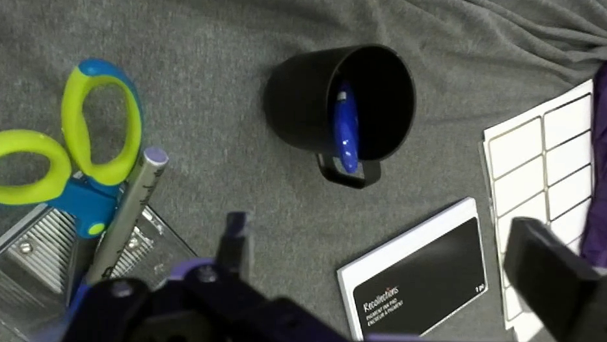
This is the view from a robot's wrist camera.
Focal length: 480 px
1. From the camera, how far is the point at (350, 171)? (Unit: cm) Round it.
It's roughly 30 cm from the lens.
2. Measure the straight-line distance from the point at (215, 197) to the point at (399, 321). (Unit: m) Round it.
Just about 0.26 m.
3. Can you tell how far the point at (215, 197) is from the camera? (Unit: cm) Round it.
Looks like 40 cm.
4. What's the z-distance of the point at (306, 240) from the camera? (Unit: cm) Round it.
46 cm or so.
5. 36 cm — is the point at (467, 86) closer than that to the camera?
No.
